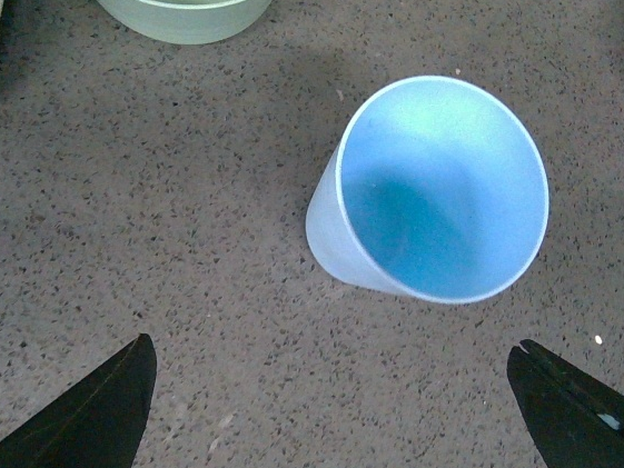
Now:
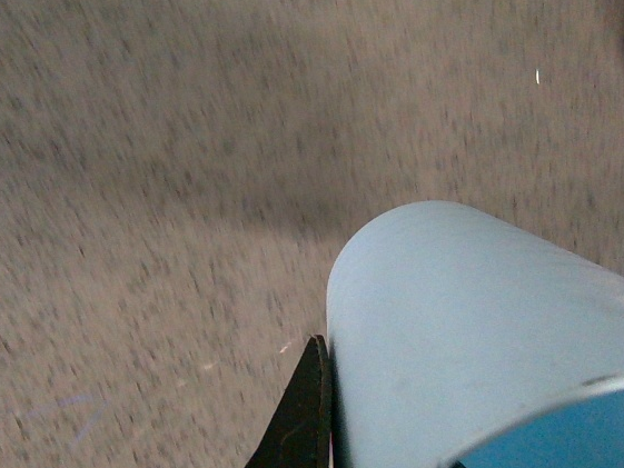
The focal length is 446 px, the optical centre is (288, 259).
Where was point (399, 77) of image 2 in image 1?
hidden
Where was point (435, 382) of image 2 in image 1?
moved
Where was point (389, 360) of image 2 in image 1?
moved
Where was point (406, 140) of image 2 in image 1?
hidden
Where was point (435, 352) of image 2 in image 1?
moved
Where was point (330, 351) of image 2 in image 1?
on the gripper
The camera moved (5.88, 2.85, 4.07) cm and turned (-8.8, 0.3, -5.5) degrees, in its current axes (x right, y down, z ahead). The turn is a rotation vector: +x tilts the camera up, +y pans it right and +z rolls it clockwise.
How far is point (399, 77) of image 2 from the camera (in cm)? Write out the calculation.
Match in image 1: hidden, so can't triangulate
Depth ≈ 19.8 cm
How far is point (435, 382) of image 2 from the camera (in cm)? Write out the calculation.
Match in image 1: it moved, so can't triangulate
Depth ≈ 6.2 cm
